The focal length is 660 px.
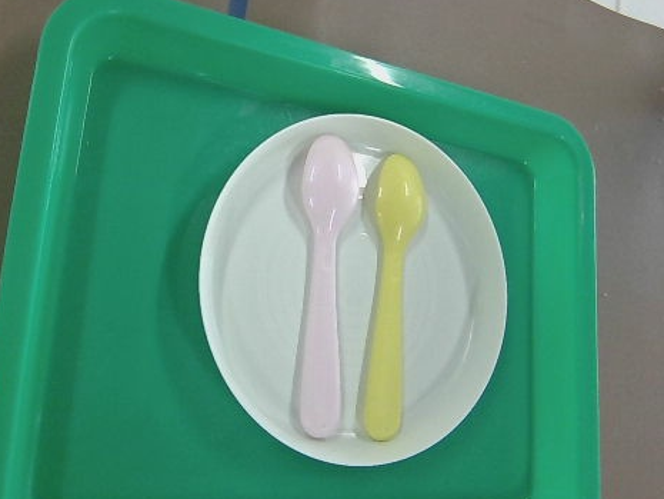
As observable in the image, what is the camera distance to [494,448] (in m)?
0.400

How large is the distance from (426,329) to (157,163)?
0.571 ft

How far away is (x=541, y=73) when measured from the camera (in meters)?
0.456

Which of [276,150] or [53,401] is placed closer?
[53,401]

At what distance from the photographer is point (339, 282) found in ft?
1.177

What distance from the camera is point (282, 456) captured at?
0.340m

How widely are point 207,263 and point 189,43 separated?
0.353ft

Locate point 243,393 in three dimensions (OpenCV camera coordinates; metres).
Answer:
(-0.043, 0.070, 0.325)

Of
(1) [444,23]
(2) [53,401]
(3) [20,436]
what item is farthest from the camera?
(1) [444,23]

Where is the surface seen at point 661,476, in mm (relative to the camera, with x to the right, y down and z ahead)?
(223, 154, 465)

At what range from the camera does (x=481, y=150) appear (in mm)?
420

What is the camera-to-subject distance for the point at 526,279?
0.425 m

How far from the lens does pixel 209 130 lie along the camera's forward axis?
0.342m

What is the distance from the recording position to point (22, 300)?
0.878ft

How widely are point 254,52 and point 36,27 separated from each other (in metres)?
0.106

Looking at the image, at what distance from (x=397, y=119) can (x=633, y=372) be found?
244 mm

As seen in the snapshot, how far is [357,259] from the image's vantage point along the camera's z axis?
0.365 metres

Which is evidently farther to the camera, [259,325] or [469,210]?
[469,210]

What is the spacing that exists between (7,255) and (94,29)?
0.360 feet

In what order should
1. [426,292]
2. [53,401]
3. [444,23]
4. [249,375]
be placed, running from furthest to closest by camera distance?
[444,23], [426,292], [249,375], [53,401]

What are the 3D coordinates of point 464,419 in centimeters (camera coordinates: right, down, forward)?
(7.7, 9.9, 39.3)

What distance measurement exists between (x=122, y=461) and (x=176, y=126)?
0.164 m

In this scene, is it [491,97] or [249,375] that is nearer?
[249,375]
